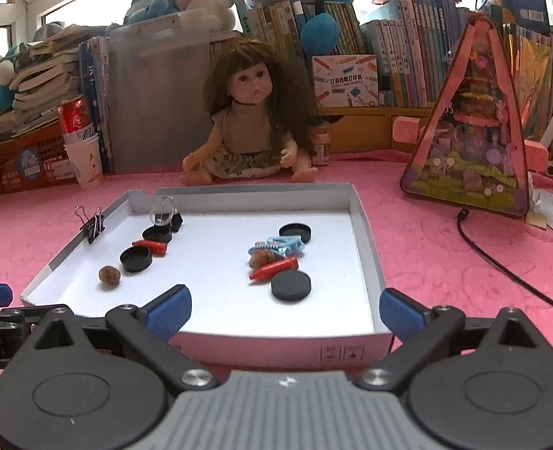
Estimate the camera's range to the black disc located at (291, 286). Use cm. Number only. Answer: 25.0
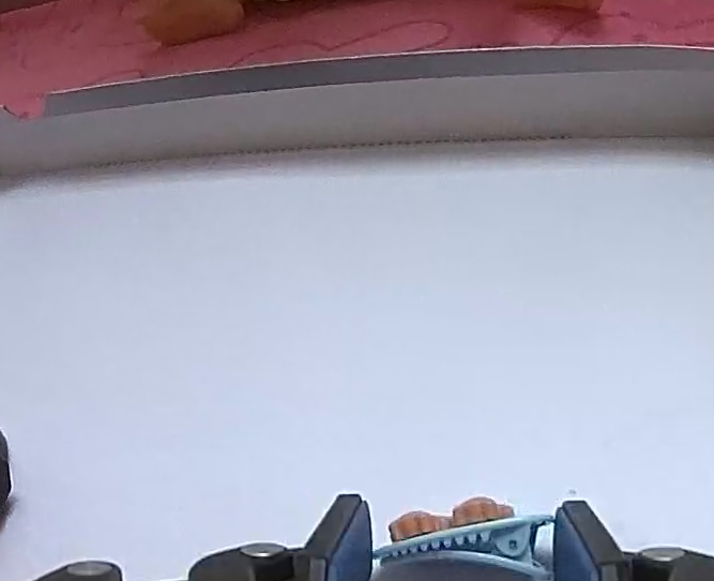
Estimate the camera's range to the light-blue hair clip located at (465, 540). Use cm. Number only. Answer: 16.2
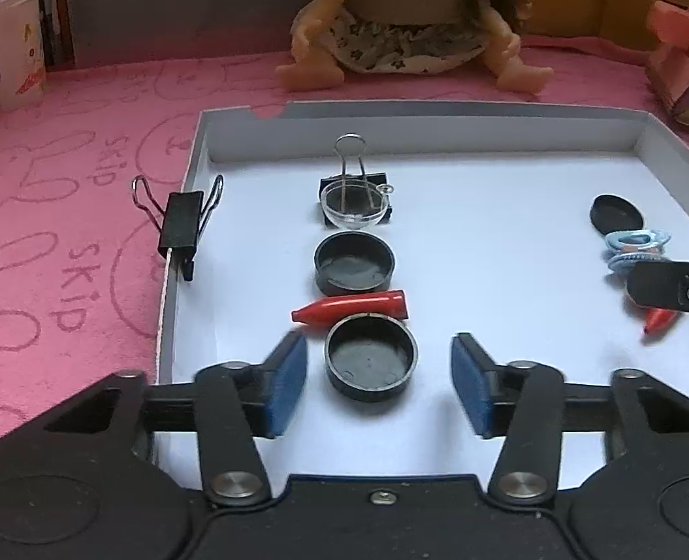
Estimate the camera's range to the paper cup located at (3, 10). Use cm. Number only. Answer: 26.3
